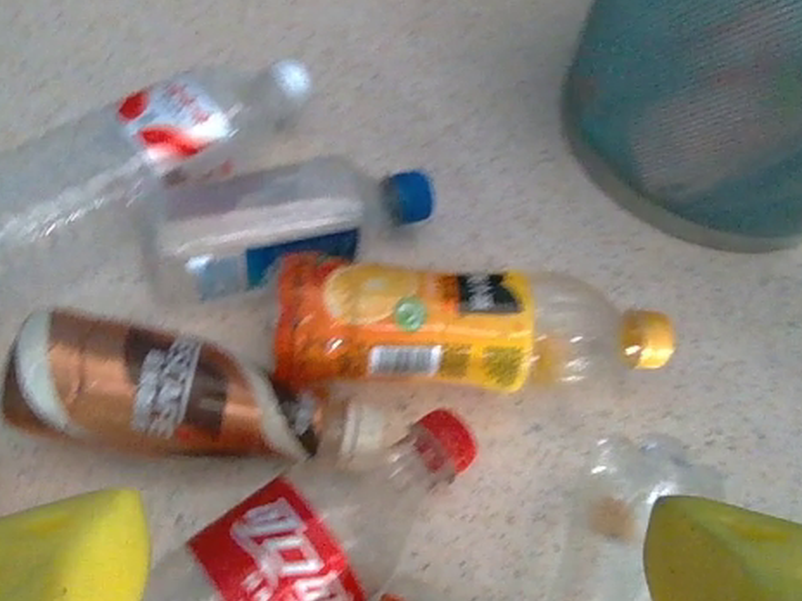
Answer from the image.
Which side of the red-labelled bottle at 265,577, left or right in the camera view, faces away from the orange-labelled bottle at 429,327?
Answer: left
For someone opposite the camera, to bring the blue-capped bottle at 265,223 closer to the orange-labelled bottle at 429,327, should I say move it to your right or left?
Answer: left
